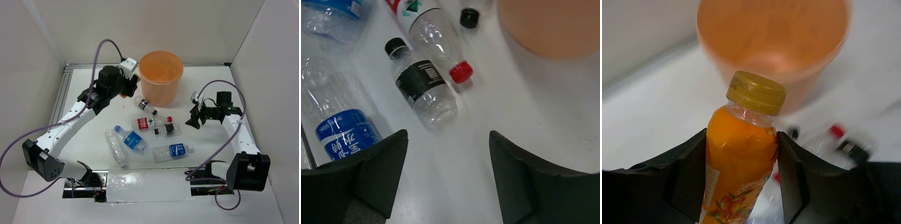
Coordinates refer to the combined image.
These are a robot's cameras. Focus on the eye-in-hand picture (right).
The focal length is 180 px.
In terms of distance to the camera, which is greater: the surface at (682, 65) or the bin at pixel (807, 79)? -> The surface at (682, 65).
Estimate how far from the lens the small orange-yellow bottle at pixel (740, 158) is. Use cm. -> 11.3 cm.
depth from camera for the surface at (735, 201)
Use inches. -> 5.1 in.
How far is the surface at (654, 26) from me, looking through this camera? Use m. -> 0.484 m.
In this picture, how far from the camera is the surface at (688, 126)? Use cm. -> 46.7 cm.
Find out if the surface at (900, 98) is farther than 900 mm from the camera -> No.
